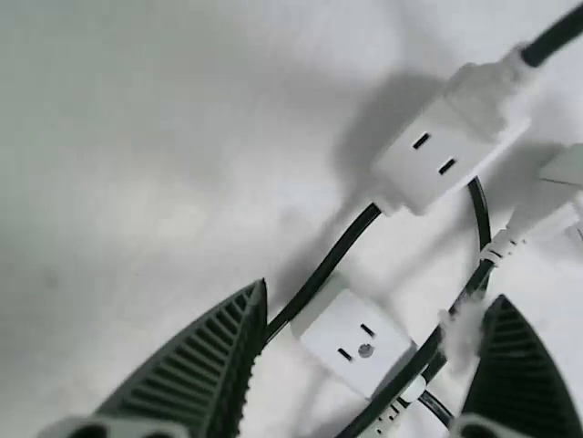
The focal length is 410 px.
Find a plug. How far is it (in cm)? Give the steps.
Position in the image: (342, 328)
Endpoints: (311, 301), (394, 374)
Span in pixels = √((394 − 311)² + (374 − 301)²) = 111 px
True span ≈ 4.5 cm
Depth = focal length × true span ÷ span in pixels = 410 × 4.5 ÷ 111 = 16.6 cm
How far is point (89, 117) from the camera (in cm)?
14.3
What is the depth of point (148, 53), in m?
0.141
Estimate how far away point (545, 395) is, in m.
0.081
